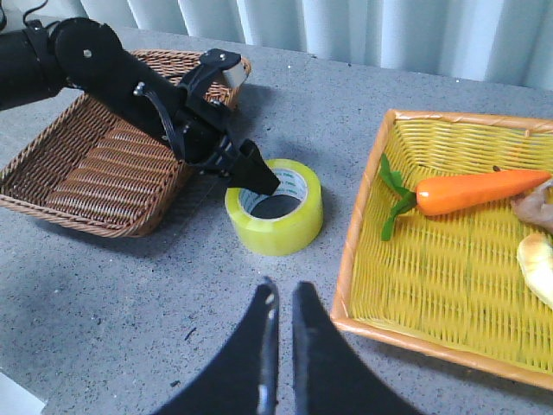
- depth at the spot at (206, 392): 3 in
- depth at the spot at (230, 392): 3 in
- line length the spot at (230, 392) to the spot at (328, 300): 15 in
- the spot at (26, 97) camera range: 13 in
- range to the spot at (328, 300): 17 in
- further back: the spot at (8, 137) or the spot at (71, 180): The spot at (8, 137)
